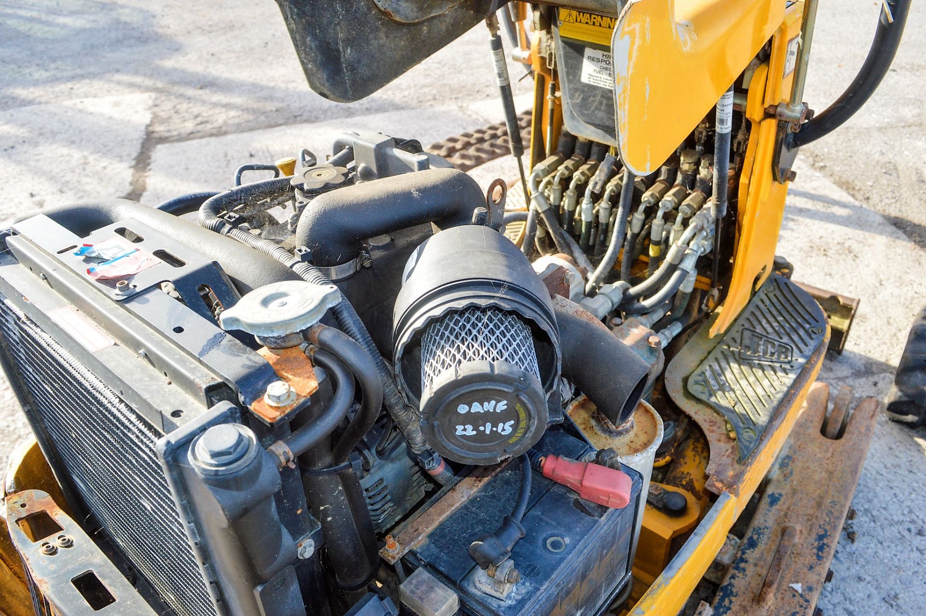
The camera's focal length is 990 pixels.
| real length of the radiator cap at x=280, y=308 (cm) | 8.5 |
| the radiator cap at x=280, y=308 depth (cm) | 67.5 |
